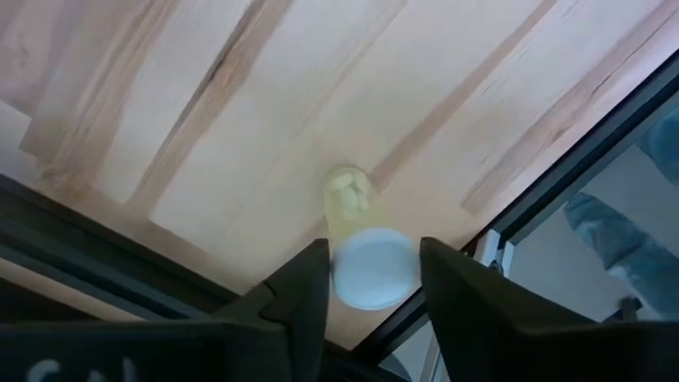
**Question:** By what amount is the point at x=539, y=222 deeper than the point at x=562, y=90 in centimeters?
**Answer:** 2.5 centimetres

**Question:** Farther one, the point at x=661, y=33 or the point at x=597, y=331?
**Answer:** the point at x=661, y=33

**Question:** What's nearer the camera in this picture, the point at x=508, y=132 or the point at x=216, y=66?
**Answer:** the point at x=216, y=66

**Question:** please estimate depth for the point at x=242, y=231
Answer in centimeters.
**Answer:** 16.1 centimetres

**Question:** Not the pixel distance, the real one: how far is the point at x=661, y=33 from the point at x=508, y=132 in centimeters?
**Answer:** 6.6 centimetres

